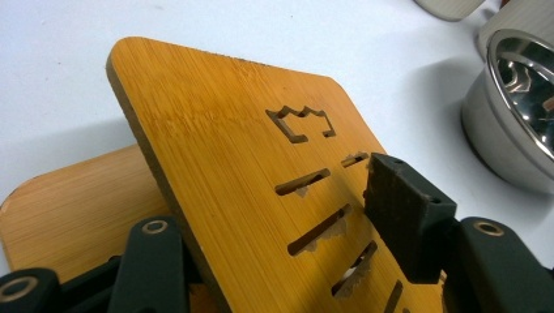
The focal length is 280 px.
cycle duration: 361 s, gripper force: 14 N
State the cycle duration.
361 s
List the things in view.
Two flat wooden pieces, one with cut-out slots, a shiny metal bowl, parts of pale objects and black gripper fingers are on or above a white surface.
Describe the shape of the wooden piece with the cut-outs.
It is a flat panel with rounded corners and several narrow slots cut through it.
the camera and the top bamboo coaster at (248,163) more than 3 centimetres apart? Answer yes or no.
Yes.
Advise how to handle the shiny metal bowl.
Grip it gently by the rim.
